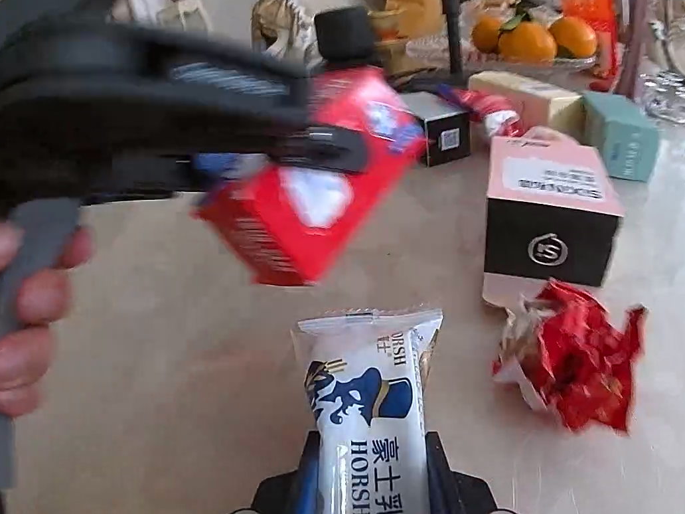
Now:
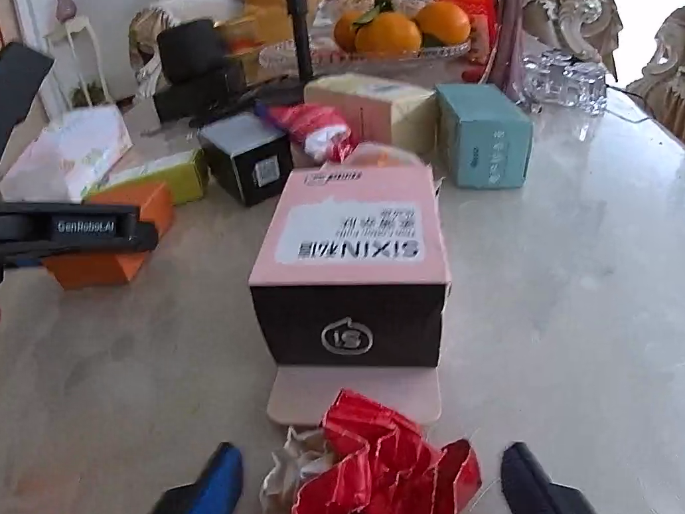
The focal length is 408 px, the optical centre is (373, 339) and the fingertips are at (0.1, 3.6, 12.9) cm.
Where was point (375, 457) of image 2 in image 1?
[586, 310]
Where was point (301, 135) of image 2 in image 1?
[482, 114]
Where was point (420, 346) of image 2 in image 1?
[595, 266]
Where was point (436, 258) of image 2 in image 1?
[614, 202]
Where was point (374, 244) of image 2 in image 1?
[571, 188]
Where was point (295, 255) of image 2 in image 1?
[517, 185]
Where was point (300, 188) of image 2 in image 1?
[506, 147]
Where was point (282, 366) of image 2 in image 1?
[488, 273]
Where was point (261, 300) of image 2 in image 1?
[494, 211]
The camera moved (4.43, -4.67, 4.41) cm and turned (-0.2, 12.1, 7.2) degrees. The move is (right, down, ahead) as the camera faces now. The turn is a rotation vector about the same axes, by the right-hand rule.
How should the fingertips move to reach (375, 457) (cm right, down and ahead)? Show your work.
In image 1: (586, 310)
Lens distortion: large, but it mostly cancels out here
Without the rotation = (586, 310) rotated by (0.2, -12.1, -7.2) degrees = (481, 292)
Shift in y = 292 - 457 = -165 px
Pixels from centre = 292 - 339 = -47 px
Depth = (focal length × move down - pixels from centre × move ahead) / shift = (408 × (-4.67) - (-47) × 4.41) / (-165) = (-1905.36 - (-207.27)) / (-165) = -1698.09 / (-165) = 10.3 cm
Right of the camera = (x - centre x) × depth / focal length = (375 - 373) × 10.3 / 408 = 0.1 cm
Down from the camera = (y - centre y) × depth / focal length = (457 - 339) × 10.3 / 408 = 3.0 cm
From the fingertips = (right, down, depth) - fingertips = (0.1, 3.0, 10.3) - (0.1, 3.6, 12.9) = (0.0, -0.6, -2.6) cm
Between the fingers? maybe
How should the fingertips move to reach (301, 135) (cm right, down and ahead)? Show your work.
In image 1: (482, 114)
Lens distortion: too large to triangulate
Depth by eye ≈ 21.3 cm
Right of the camera ≈ -4.2 cm
Down from the camera ≈ -11.8 cm
From the fingertips = (right, down, depth) - fingertips = (-4.2, -11.8, 21.3) - (0.1, 3.6, 12.9) = (-4.3, -15.4, 8.4) cm
Between the fingers? no
